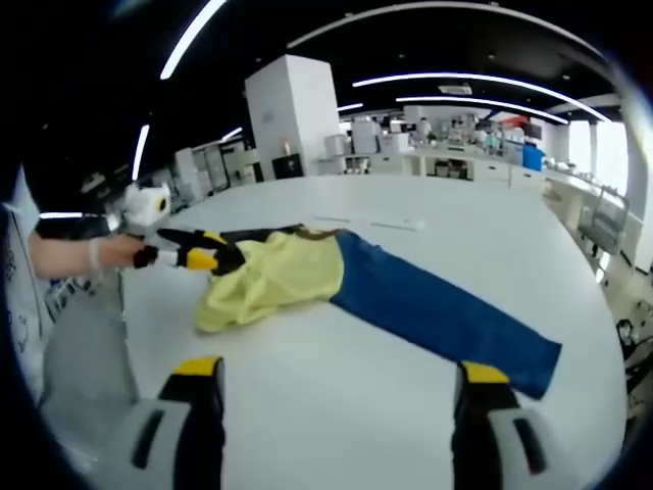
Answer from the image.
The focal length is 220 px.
the spot at pixel (208, 160) depth (from camera):
494 cm
depth of the spot at pixel (188, 344):
25 cm
the spot at pixel (325, 340) distance from lens:
24 cm
the spot at pixel (520, 279) camera depth:
25 cm
camera range to the spot at pixel (335, 282):
32 cm
distant one of the spot at pixel (461, 138), the spot at pixel (392, 335):
the spot at pixel (461, 138)
